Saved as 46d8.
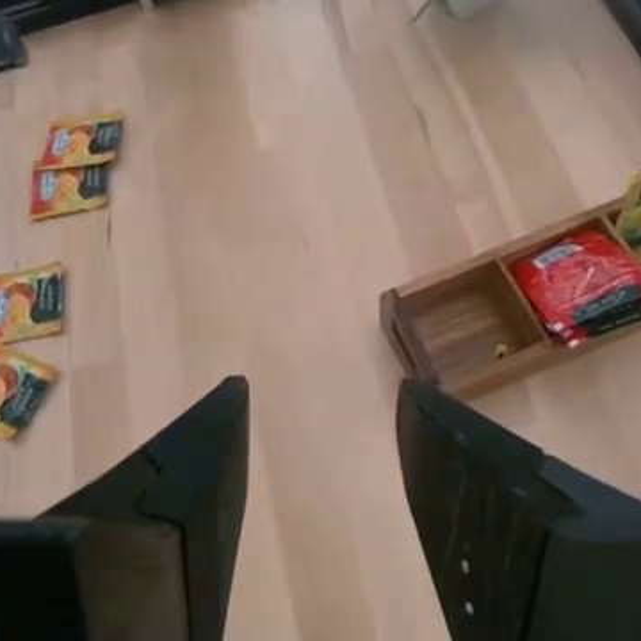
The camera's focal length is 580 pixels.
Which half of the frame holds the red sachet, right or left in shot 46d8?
right
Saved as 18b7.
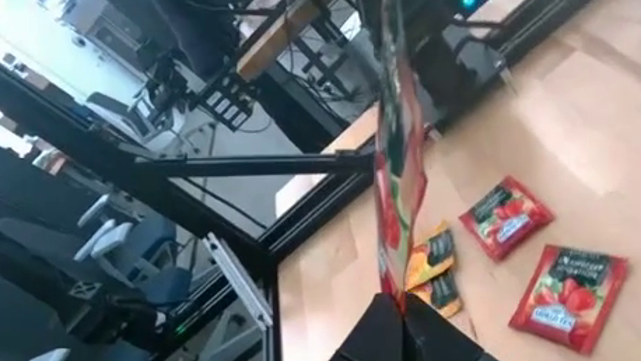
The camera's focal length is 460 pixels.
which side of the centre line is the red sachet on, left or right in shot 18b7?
right
